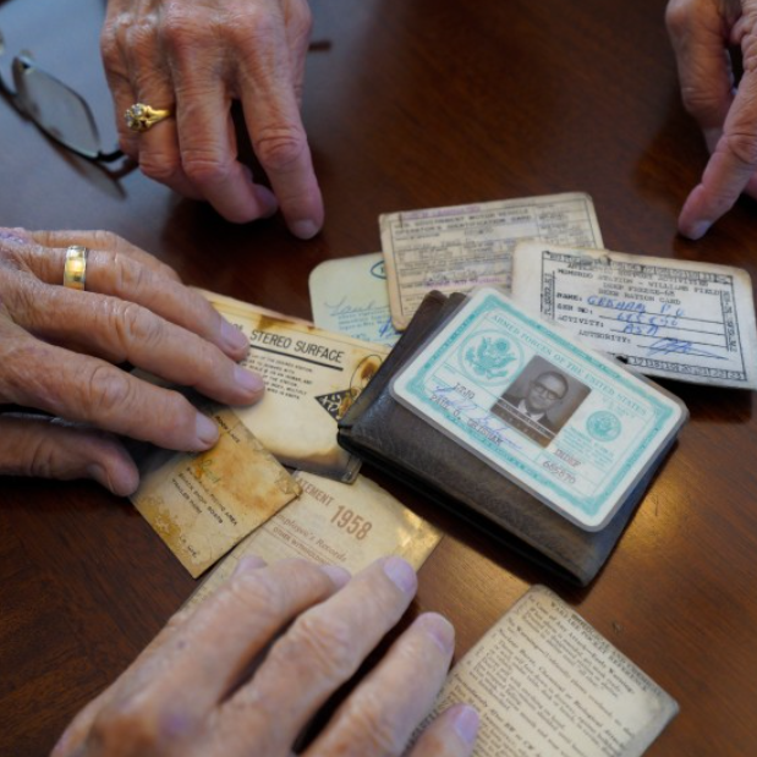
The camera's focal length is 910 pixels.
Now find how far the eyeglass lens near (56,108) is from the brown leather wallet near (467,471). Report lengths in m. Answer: 0.245 meters
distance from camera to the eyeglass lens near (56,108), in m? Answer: 0.393 meters
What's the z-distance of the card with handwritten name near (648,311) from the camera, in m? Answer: 0.344 meters
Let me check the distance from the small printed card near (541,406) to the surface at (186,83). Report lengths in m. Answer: 0.184 meters
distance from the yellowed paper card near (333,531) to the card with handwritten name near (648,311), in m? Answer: 0.144 meters
